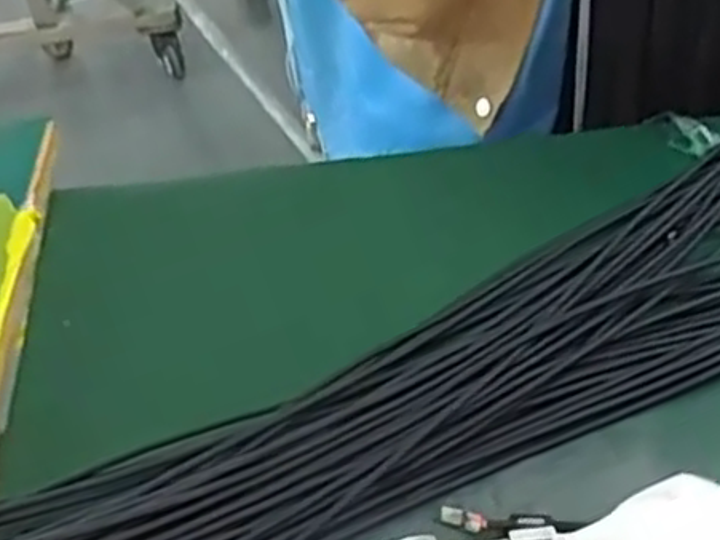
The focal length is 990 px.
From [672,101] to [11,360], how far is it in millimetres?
475

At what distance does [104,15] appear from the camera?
220.7 centimetres

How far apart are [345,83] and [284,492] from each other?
2.019ft

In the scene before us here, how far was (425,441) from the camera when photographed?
475 mm

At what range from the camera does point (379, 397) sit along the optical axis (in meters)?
0.49

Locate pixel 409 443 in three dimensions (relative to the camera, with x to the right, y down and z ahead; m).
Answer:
(0.025, 0.085, 0.474)

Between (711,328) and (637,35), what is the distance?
27.1 cm

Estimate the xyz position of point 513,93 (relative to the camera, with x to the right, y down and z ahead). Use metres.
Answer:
(0.122, -0.135, 0.798)

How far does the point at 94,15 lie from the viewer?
221.3cm

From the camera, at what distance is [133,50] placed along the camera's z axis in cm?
215.6

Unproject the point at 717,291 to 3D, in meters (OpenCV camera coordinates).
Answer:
(0.195, 0.013, 0.535)

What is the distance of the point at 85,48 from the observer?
2.22 metres

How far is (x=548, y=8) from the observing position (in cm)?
75.0

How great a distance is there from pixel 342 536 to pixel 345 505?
16 millimetres

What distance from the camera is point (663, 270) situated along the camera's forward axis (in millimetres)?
537

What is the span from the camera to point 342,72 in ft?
3.31
